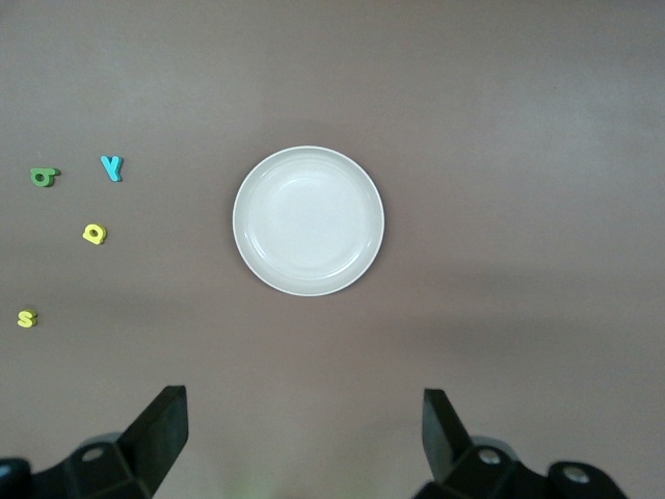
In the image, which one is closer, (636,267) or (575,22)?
(575,22)

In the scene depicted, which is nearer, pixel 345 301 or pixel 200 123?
pixel 200 123

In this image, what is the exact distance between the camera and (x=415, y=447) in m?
0.622

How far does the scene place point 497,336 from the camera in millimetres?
586

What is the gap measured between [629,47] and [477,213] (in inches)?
10.99

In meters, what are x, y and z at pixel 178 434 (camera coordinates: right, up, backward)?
(-0.056, -0.065, -0.142)

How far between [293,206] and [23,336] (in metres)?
0.442

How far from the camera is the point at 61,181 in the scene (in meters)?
0.537

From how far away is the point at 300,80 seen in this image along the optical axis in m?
0.515

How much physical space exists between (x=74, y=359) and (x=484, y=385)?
0.613 meters

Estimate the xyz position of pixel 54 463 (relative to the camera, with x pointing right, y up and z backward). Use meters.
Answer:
(-0.441, -0.333, -0.626)

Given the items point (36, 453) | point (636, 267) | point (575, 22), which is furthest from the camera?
point (36, 453)

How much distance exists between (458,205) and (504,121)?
0.405 ft

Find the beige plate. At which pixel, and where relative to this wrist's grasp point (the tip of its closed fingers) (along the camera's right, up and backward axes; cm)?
(308, 220), offset (-2.6, 10.1, -38.4)

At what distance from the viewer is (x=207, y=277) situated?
56.7 cm

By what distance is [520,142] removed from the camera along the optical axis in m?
0.532

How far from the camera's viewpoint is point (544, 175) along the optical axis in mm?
541

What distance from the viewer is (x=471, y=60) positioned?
51.2 centimetres
